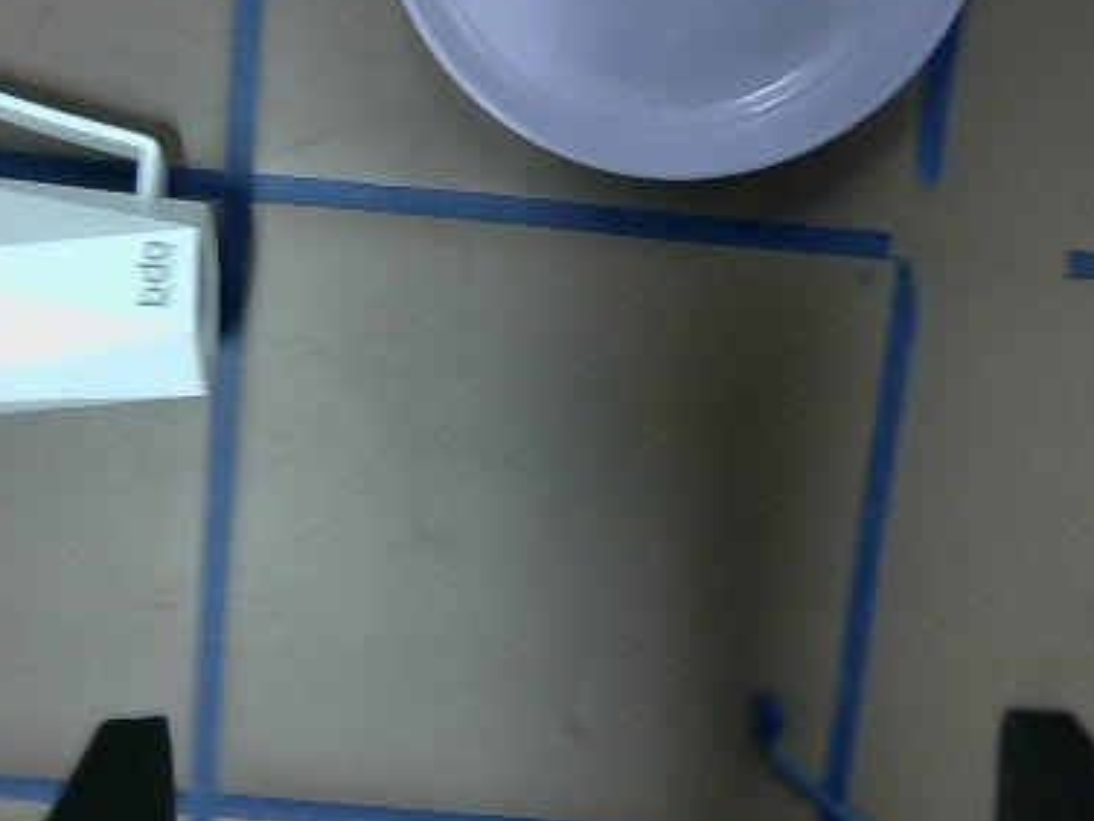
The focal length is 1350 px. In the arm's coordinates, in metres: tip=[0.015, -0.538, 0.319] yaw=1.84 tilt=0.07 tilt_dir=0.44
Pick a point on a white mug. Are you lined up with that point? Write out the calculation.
White mug: pixel (13, 321)
Spot straight below the gripper: (512, 248)
Offset right in the picture ≈ -0.154 m
Offset up in the picture ≈ -0.009 m
Picture right, in the arm's axes = (cos(yaw), sin(yaw)) = (cos(1.84), sin(1.84)) = (-0.266, 0.964)
Picture up, in the arm's axes = (-sin(yaw), cos(yaw)) = (-0.964, -0.266)
Move = offset right × picture right + offset up × picture up = -0.154 × (-0.266, 0.964) + (-0.009) × (-0.964, -0.266) = (0.050, -0.146) m
Goal = tip + move = (0.015, -0.538) + (0.050, -0.146) = (0.065, -0.684) m
Distance to move = √(0.050² + (-0.146)²) = 0.154 m
Lined up (within 0.02 m)? 0.154 ≥ 0.02, so no
